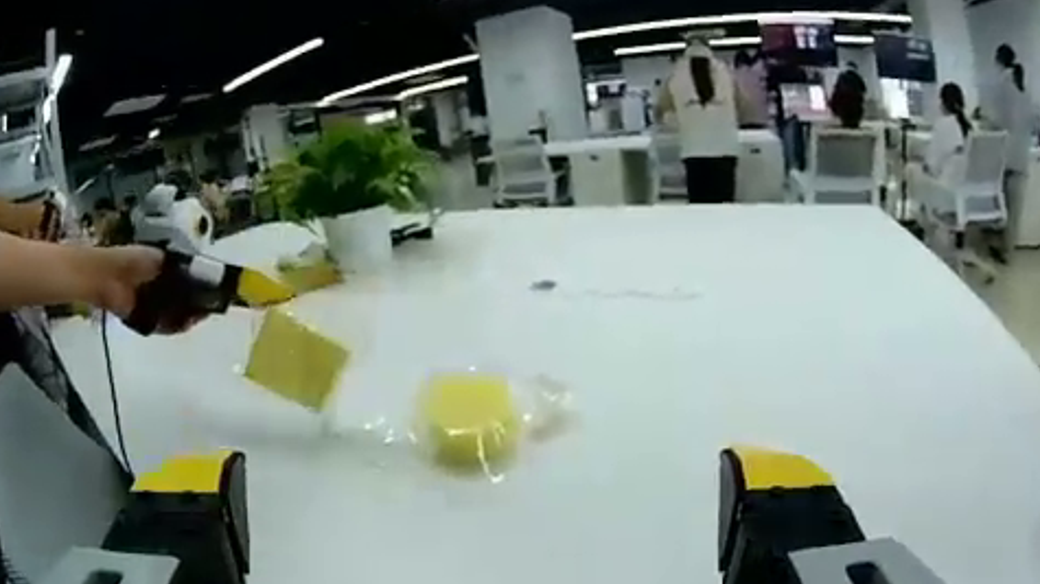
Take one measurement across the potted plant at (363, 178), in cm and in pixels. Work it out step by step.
Real size ≈ 26.2 cm
Opposite edges: (320, 222), (408, 134)
Size in the image = sqrt((408 - 320)^2 + (222 - 134)^2) = 124 px
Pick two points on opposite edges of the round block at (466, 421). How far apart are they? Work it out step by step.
Real size ≈ 7.8 cm
Opposite edges: (421, 428), (517, 414)
Size in the image = sqrt((517 - 421)^2 + (428 - 414)^2) = 97 px
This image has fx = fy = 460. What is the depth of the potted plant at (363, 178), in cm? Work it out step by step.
Distance from the camera = focal length * real size / size in the image = 460 * 26.2 / 124 = 97.2 cm
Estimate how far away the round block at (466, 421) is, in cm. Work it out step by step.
Distance from the camera = focal length * real size / size in the image = 460 * 7.8 / 97 = 37.0 cm
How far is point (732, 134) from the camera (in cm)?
237.8
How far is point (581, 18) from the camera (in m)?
5.613
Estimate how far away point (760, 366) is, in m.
0.392
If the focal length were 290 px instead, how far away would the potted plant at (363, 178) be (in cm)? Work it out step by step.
Distance from the camera = focal length * real size / size in the image = 290 * 26.2 / 124 = 61.3 cm
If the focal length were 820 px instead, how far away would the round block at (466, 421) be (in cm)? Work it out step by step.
Distance from the camera = focal length * real size / size in the image = 820 * 7.8 / 97 = 65.9 cm
